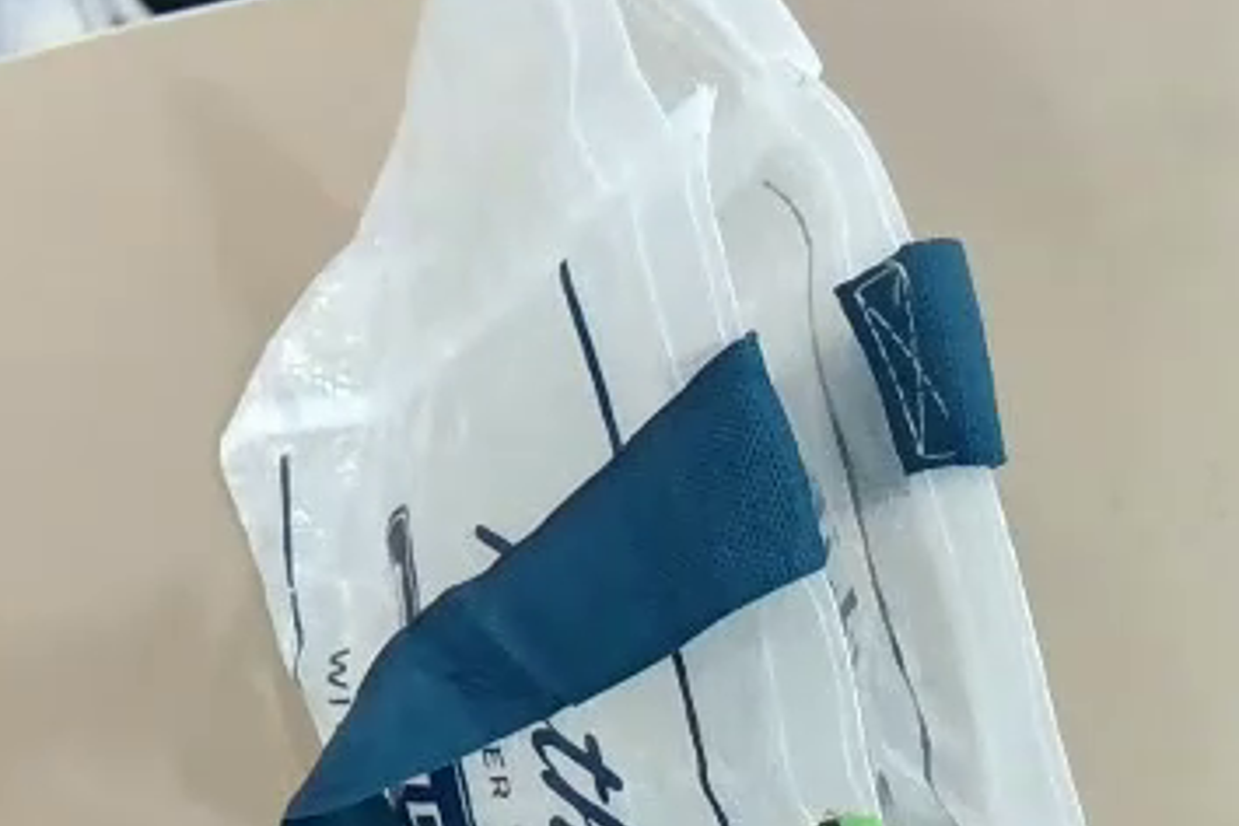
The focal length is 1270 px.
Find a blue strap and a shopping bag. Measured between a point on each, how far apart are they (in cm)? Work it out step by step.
Blue strap: pixel (915, 313), depth ≈ 19.1 cm
Shopping bag: pixel (610, 456), depth ≈ 22.4 cm
Offset in the image plane ≈ 5.0 cm
Depth offset = 22.4 - 19.1 = 3.3 cm
Distance = sqrt(offset in the image plane^2 + depth offset^2) = sqrt(5.0^2 + 3.3^2) = 6.0 cm
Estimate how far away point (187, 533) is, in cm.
44.0
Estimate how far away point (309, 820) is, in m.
0.324
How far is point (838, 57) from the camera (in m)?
0.509
